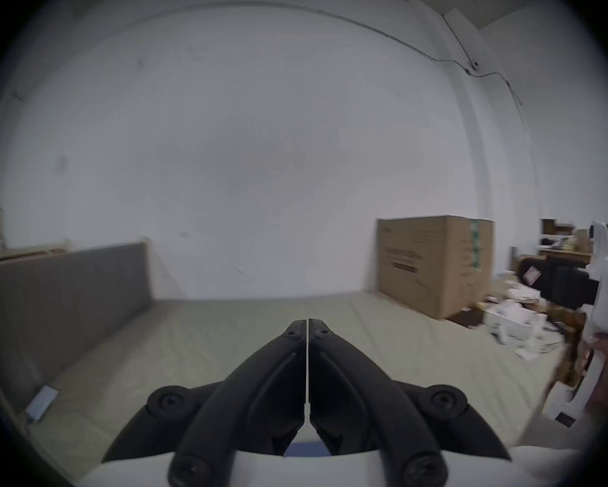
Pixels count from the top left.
[request] Quick check: how far is point <260, 229> from point <257, 374> in m? Roughly is fine. Just the number.
[reply] 1.1
[request] If you measured straight from point <429, 110> to point <373, 177> with a ruler, what would you get in m? Roughly is fine. Just the number.
[reply] 1.1
[request] How far is point <260, 229> from me, looking through this camera in m? Roughly is fine. Just the number.
[reply] 1.1
[request] I want to know how far point <332, 242> is from the camera. (in m) Roughly is fine. Just the number.
[reply] 1.2
[request] Work out how far point <429, 110> is from the camera's viewpoint. (in m) Roughly is fine. Just the number.
[reply] 1.4
[request] What distance is point <217, 173> from the camera at in m? Roughly is fine. Just the number.
[reply] 1.1
[request] Straight-line distance, point <332, 242> to point <217, 173> in m? Roughly is fine. Just the number.
[reply] 0.8
